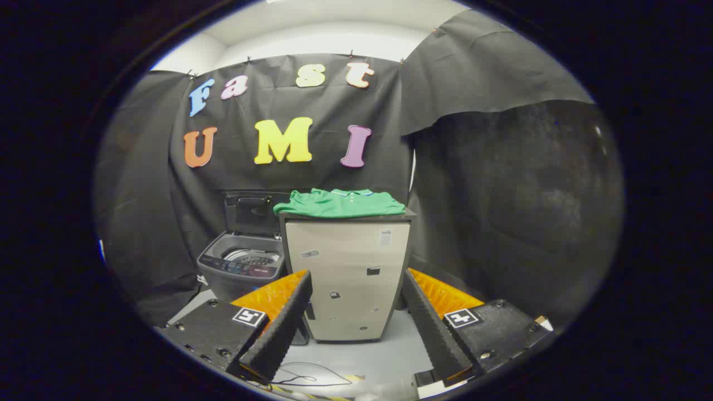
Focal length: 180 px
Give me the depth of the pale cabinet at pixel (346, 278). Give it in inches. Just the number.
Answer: 21.2
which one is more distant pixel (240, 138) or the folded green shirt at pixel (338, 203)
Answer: pixel (240, 138)
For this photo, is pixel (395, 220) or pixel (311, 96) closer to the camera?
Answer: pixel (395, 220)
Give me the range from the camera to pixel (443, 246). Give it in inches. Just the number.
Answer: 31.0
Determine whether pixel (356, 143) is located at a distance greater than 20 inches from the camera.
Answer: Yes
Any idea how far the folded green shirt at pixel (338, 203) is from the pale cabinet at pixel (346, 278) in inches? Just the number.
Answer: 11.2
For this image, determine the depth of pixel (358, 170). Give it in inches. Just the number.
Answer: 42.5
